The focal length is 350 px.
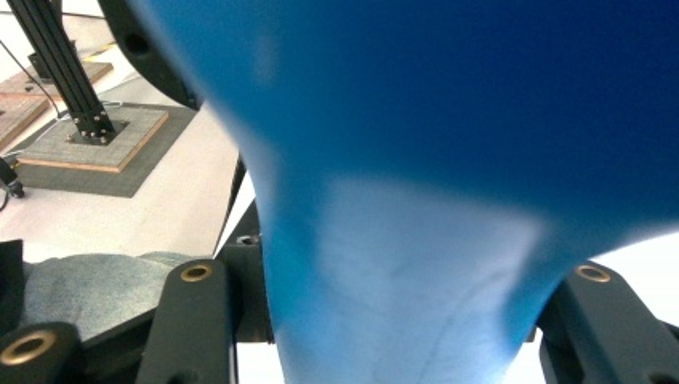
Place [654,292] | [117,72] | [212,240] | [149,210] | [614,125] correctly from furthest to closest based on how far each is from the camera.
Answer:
[117,72]
[149,210]
[212,240]
[654,292]
[614,125]

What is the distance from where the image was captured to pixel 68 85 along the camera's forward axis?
1240 mm

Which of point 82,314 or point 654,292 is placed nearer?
point 654,292

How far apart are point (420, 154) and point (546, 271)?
1.31 inches

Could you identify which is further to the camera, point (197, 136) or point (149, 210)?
point (197, 136)

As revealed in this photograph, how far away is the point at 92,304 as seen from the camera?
0.307m

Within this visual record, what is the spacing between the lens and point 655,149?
0.037 meters

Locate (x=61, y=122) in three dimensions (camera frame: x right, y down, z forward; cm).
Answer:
(-115.5, -28.8, 143.8)

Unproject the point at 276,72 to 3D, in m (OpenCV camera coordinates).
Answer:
(-0.007, -0.013, 0.039)

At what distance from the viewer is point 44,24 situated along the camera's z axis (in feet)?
3.662

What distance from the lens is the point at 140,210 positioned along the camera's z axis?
112.2 cm

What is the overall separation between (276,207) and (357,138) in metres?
0.021

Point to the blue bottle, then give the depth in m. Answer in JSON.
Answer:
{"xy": [401, 264], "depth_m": 0.054}

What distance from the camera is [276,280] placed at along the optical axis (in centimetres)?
7.2

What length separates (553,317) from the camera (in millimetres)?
70

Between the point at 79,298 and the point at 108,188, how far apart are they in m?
1.049

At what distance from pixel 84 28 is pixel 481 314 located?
2.974 meters

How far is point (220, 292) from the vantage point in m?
0.070
